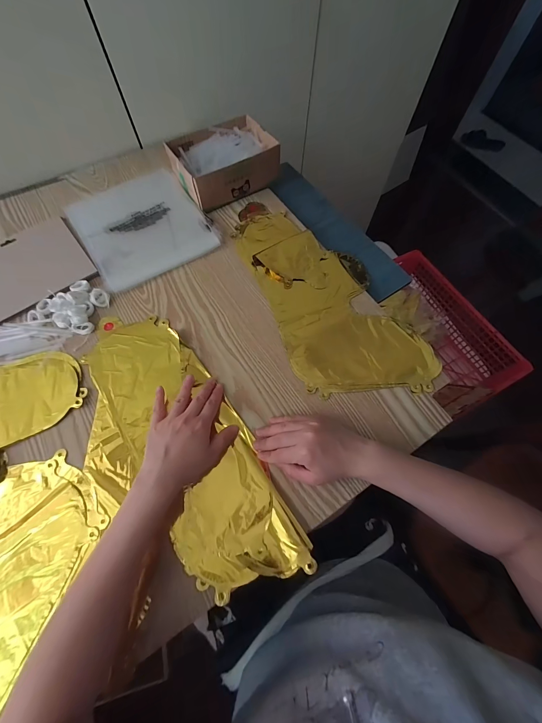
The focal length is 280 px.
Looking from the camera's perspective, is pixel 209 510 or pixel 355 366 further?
pixel 355 366

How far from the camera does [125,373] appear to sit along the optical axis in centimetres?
42.0

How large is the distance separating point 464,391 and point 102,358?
0.82 m

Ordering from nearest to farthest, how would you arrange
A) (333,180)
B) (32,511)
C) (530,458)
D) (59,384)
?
1. (32,511)
2. (59,384)
3. (530,458)
4. (333,180)

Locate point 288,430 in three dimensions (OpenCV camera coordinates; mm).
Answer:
(22, 87, 357)

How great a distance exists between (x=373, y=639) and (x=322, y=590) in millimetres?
178

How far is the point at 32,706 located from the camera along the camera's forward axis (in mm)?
216

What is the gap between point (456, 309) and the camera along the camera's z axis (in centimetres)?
83.8

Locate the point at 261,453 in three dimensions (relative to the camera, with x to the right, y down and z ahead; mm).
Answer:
(-13, 122, 376)

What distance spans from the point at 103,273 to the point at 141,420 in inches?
10.69

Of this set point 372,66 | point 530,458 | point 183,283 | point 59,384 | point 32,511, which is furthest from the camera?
point 372,66

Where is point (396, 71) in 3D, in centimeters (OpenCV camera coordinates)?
(46.5, -107.3, 104.2)

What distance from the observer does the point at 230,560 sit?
32.7cm

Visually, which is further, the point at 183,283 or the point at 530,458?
the point at 530,458

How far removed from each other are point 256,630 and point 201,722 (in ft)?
1.68

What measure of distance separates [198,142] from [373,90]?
1.06 meters

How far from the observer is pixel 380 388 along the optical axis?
0.42 metres

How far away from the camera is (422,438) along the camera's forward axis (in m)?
0.39

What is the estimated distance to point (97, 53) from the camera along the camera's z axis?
49.6 centimetres

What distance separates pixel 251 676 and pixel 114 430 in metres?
0.37

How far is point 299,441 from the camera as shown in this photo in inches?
13.49

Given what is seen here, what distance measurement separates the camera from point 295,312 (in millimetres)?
465

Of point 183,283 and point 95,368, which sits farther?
point 183,283
